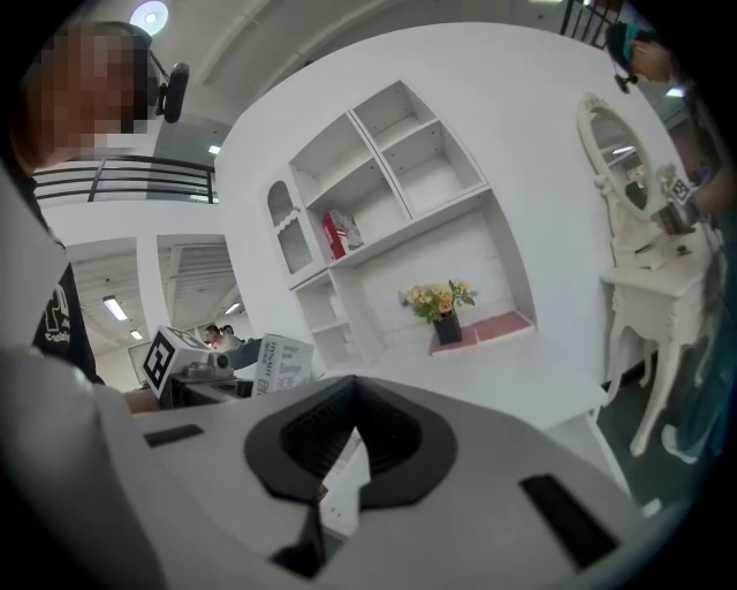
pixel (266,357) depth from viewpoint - 12.6 cm.
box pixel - (282,361)
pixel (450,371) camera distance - 51.3 cm.
